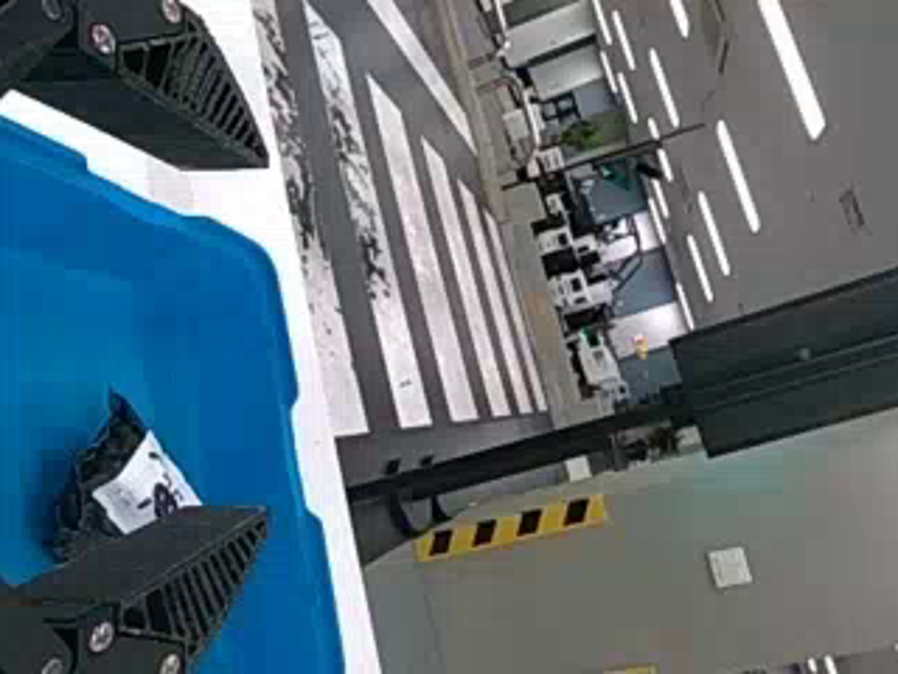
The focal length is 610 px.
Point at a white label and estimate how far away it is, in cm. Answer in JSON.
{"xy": [147, 492], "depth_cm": 32.9}
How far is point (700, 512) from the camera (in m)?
2.225
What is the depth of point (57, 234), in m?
0.348
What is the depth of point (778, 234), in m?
5.661
